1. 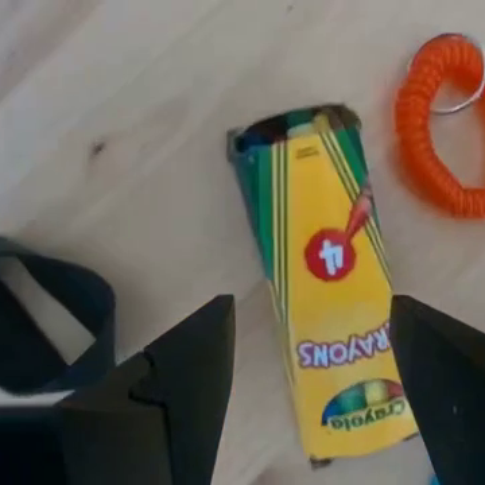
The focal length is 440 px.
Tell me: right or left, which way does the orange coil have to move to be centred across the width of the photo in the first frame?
Left.

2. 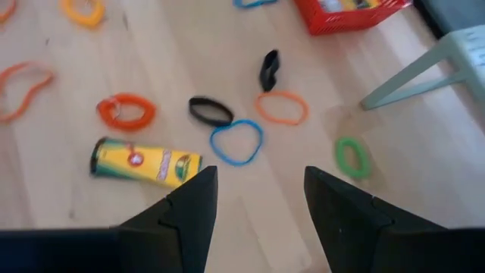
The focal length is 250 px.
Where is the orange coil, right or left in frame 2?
Left.

